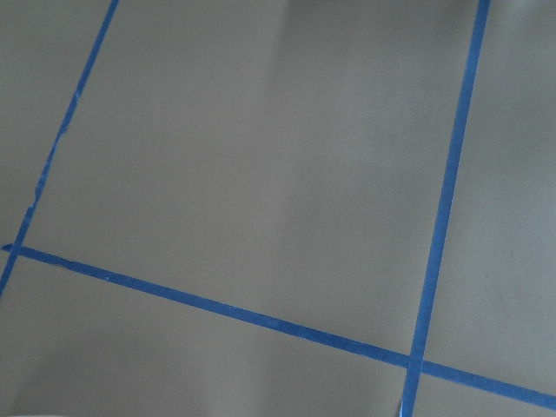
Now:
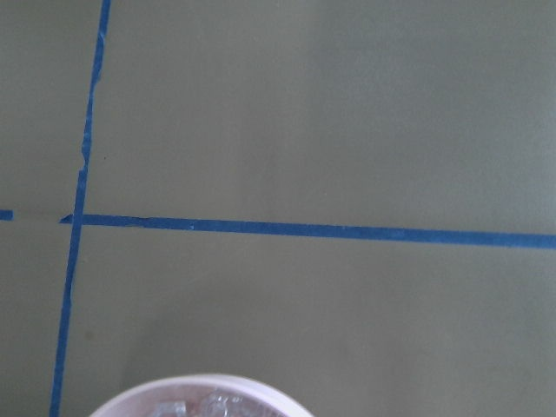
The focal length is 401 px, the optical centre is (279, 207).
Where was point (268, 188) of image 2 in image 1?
[177, 258]
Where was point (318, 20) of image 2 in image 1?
[252, 123]
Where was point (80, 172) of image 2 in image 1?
[28, 208]
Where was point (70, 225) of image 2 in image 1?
[8, 253]
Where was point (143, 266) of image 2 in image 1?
[58, 303]
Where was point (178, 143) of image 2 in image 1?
[114, 202]
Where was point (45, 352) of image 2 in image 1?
out of view
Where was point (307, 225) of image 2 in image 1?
[201, 298]
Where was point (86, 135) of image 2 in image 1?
[42, 177]
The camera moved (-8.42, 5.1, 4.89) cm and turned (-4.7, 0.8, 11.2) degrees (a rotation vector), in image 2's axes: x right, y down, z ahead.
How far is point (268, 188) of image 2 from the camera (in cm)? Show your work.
Match in image 1: (177, 258)
Lens distortion: small
Without the rotation = (177, 258) rotated by (4.7, -0.8, -11.2) degrees = (181, 244)
Shift in x = 181 − 268 = -87 px
Pixels from centre = 181 − 279 = -98 px
Depth = (focal length × move right − pixels from centre × move ahead) ÷ shift = (401 × (-8.42) − (-98) × 4.89) ÷ (-87) = (-3376.42 − (-479.22)) ÷ (-87) = -2897.2 ÷ (-87) = 33.3 cm
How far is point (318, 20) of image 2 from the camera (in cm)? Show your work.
Match in image 1: (252, 123)
Lens distortion: small
Without the rotation = (252, 123) rotated by (4.7, -0.8, -11.2) degrees = (226, 96)
Shift in x = 226 − 318 = -92 px
Pixels from centre = 226 − 279 = -53 px
Depth = (focal length × move right − pixels from centre × move ahead) ÷ shift = (401 × (-8.42) − (-53) × 4.89) ÷ (-92) = (-3376.42 − (-259.17)) ÷ (-92) = -3117.25 ÷ (-92) = 33.9 cm
